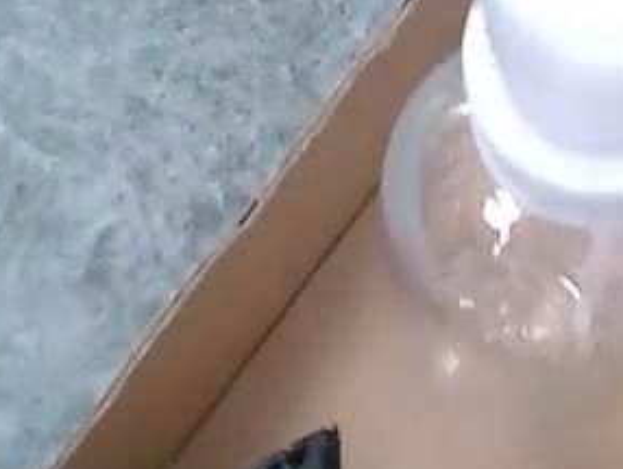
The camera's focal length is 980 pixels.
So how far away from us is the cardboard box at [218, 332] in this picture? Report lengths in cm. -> I'd say 17.9 centimeters.
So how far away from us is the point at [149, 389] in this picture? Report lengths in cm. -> I'd say 16.6 centimeters.
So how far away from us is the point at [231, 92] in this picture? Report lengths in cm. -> I'd say 23.0 centimeters.
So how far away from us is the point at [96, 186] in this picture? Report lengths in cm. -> I'd say 22.4 centimeters.
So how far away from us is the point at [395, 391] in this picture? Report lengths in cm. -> I'd say 20.0 centimeters.
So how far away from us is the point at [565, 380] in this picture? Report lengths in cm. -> I'd say 19.7 centimeters.
